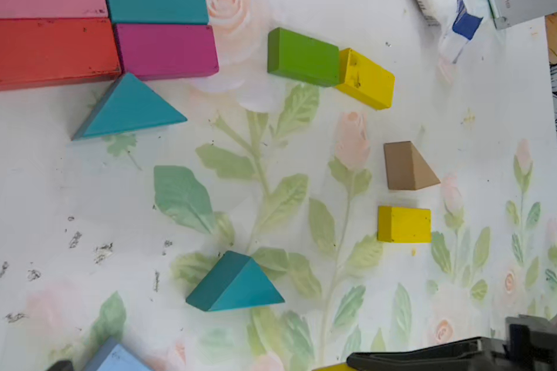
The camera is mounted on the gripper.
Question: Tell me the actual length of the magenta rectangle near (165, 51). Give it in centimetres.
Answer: 5.8

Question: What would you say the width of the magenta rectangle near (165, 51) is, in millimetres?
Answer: 31

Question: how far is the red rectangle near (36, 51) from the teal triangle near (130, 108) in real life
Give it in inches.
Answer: 2.0

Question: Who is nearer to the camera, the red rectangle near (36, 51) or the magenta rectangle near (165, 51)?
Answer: red rectangle

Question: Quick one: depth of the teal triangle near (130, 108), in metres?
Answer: 0.207

